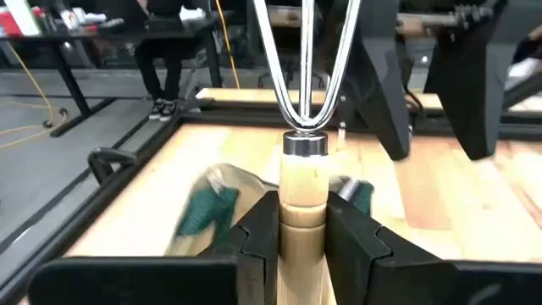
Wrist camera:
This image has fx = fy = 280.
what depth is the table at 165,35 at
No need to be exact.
68 inches from the camera.
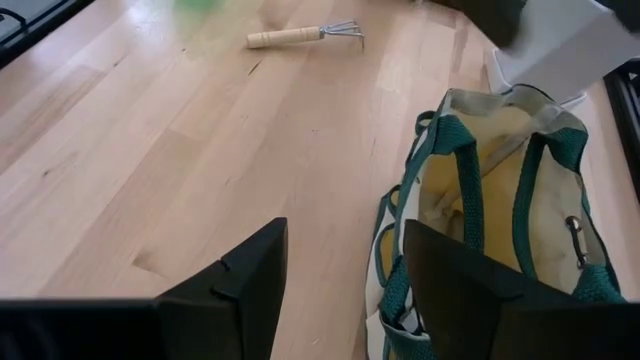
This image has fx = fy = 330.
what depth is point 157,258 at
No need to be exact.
10 inches from the camera.
